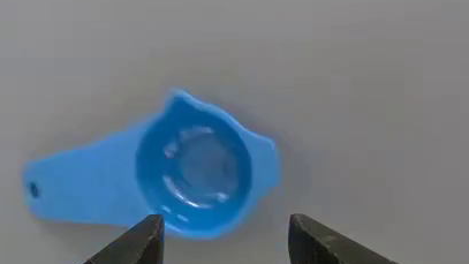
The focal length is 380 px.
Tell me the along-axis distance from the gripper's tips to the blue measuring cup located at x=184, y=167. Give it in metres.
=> In the gripper's forward direction, the gap from the tips to the blue measuring cup located at x=184, y=167 measures 0.061 m.
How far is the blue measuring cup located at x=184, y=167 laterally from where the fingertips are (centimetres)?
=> The side offset from the fingertips to the blue measuring cup located at x=184, y=167 works out to 1.7 cm left.
